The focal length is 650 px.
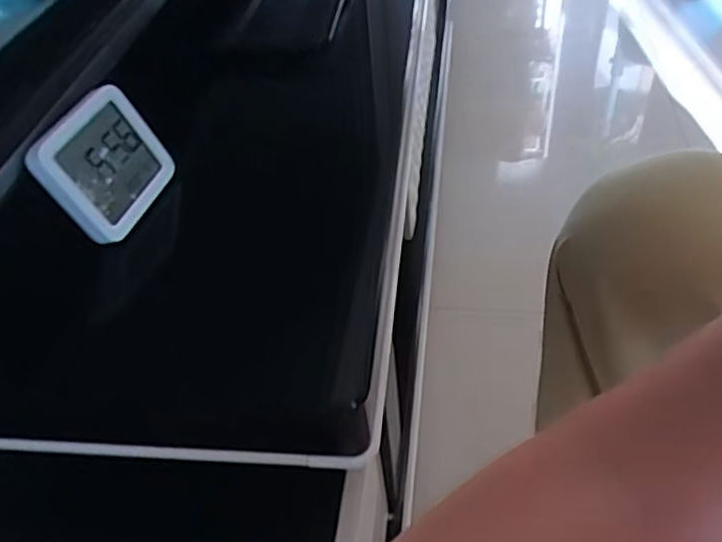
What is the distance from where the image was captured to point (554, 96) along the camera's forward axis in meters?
2.00

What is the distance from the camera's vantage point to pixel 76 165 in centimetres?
37.8

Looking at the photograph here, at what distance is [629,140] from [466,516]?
228.1 centimetres

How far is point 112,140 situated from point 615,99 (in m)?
2.15

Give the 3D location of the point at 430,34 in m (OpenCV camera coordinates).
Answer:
(0.124, -0.418, 1.136)

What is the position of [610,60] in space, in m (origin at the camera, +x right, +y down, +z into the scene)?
(0.839, -0.707, 2.137)

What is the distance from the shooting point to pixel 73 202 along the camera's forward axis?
1.234ft

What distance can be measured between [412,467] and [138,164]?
0.71 m

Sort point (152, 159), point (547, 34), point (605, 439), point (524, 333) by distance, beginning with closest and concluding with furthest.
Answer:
1. point (605, 439)
2. point (152, 159)
3. point (524, 333)
4. point (547, 34)

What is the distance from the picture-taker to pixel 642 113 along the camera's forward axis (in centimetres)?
227.8

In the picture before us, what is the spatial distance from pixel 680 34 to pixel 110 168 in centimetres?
143.4

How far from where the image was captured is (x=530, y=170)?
86.19 inches

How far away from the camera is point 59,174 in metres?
0.37

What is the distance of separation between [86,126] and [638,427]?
33.7 centimetres

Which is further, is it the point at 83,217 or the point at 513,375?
the point at 513,375

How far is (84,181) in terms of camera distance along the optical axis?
38.2 centimetres

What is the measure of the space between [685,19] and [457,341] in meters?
1.03

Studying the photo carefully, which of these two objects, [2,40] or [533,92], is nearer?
[2,40]

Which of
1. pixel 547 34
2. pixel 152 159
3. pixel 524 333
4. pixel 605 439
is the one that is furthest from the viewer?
pixel 547 34

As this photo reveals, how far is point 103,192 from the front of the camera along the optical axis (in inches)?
15.43

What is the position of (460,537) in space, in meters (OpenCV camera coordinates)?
(0.048, 0.128, 0.313)

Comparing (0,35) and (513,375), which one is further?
(0,35)

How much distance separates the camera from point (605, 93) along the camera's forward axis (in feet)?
7.17
